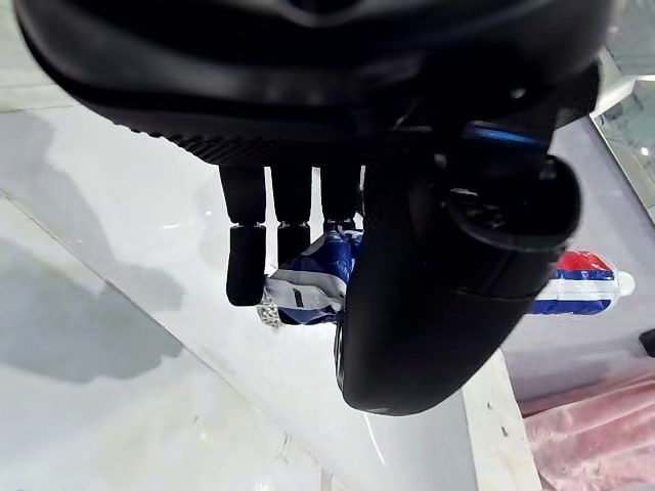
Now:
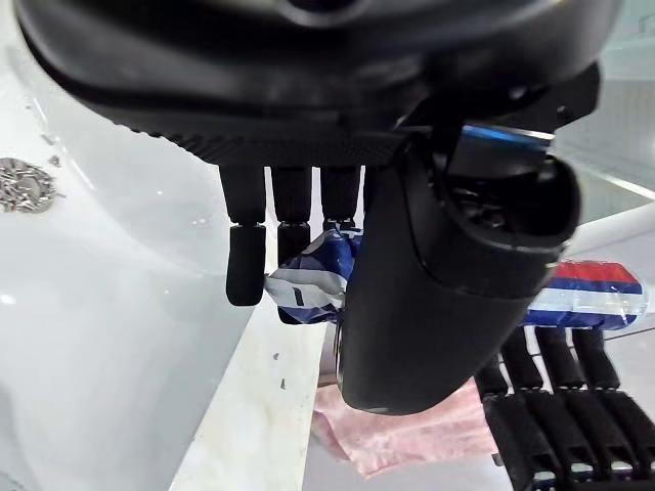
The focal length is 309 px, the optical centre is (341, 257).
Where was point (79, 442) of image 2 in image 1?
out of view
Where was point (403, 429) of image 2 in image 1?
[615, 452]
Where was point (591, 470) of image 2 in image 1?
out of view
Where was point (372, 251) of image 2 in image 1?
on the gripper
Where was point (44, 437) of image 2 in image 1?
out of view
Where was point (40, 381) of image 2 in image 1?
[339, 458]
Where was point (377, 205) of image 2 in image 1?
on the gripper
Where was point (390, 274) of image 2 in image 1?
on the gripper
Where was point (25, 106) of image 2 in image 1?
hidden
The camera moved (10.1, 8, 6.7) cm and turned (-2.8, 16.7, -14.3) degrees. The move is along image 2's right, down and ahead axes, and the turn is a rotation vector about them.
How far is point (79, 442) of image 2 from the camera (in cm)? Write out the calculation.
Same point in image 1: out of view, so can't triangulate
Depth by eye ≈ 23.9 cm
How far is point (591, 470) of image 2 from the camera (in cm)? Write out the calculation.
Same point in image 1: out of view, so can't triangulate
Depth by eye ≈ 13.1 cm
